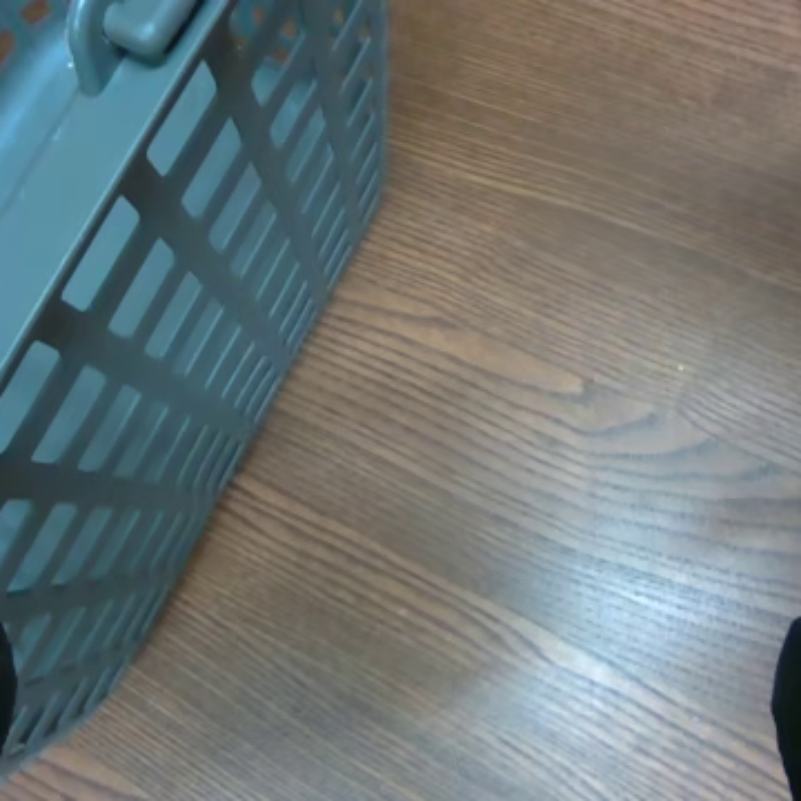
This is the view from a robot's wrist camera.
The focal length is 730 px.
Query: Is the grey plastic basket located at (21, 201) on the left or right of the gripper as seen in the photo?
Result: That's left.
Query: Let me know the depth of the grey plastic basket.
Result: It's roughly 130 mm from the lens.
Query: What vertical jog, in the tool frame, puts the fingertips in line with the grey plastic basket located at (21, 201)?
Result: Go 48 mm up.
